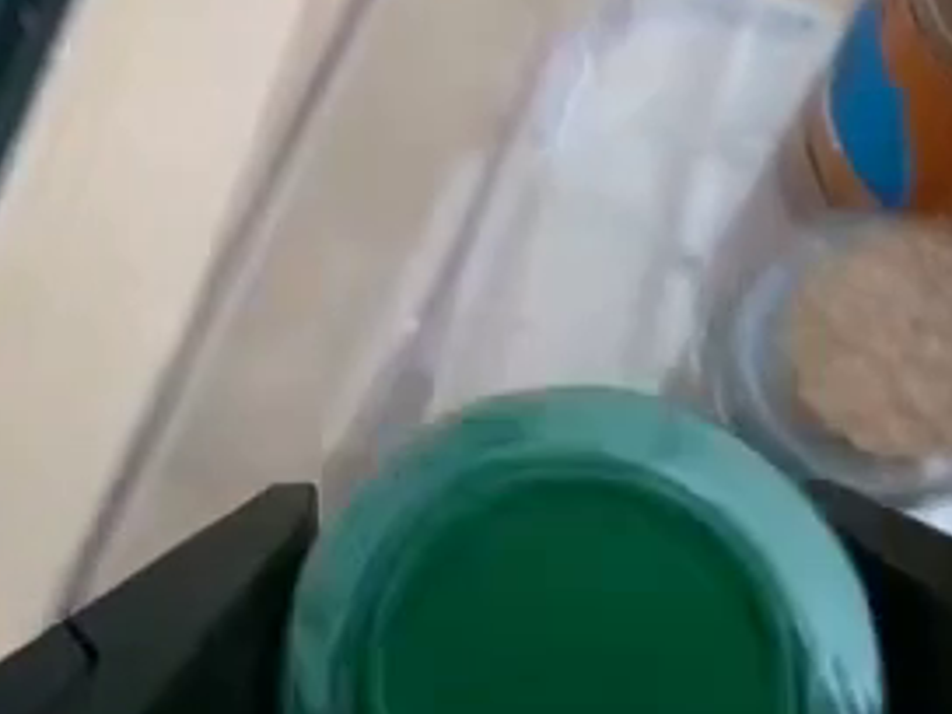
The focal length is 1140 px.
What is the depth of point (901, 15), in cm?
14.1
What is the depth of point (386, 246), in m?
0.21
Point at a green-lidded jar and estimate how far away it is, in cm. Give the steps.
Location: (586, 677)
Opposite edges: (288, 675), (879, 667)
Size in the image = sqrt((879 - 288)^2 + (675 - 667)^2) = 591 px
Physical size: about 3.9 cm
Distance = focal length * physical size / size in the image = 1140 * 3.9 / 591 = 7.5 cm
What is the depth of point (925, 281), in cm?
13.9
